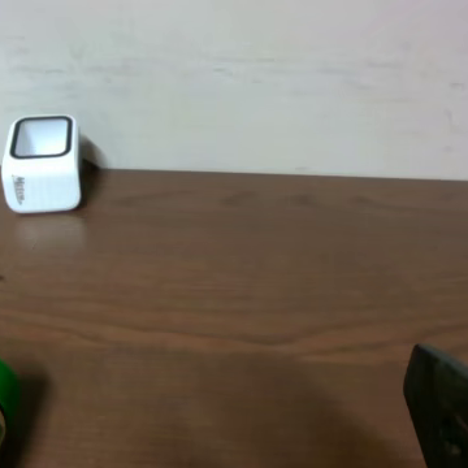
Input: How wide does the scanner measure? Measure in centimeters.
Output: Somewhere near 9cm.
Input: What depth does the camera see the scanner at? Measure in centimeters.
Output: Somewhere near 48cm.
